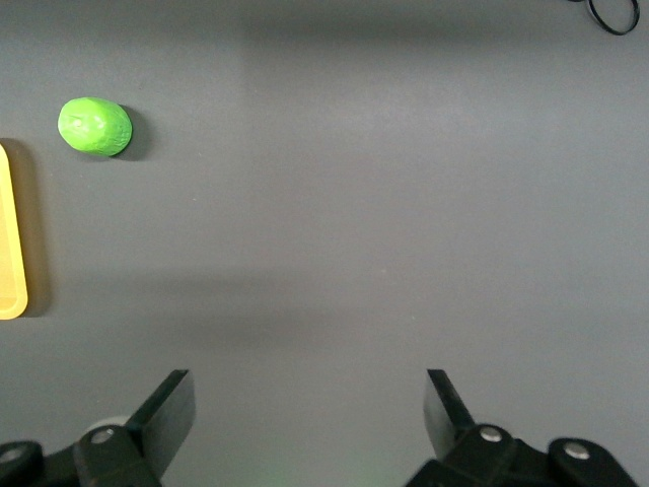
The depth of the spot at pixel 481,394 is 619mm.
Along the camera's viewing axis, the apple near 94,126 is 479mm out.
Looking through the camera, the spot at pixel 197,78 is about 529mm away.
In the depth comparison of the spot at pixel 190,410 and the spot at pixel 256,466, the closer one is the spot at pixel 190,410.
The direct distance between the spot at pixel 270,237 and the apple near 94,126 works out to 262mm.
